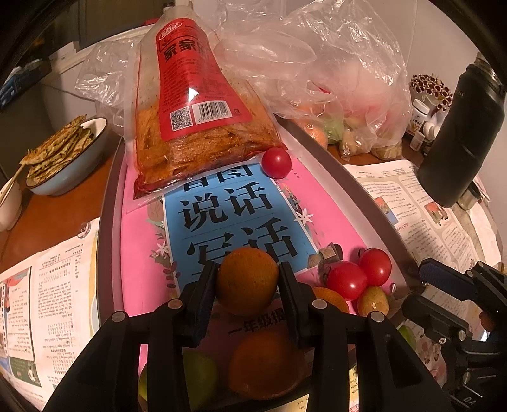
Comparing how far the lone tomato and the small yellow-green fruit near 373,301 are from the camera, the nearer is the small yellow-green fruit.
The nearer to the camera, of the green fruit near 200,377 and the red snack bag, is the green fruit.
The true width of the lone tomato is 3.2 cm.
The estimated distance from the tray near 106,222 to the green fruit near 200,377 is 14.1 cm.
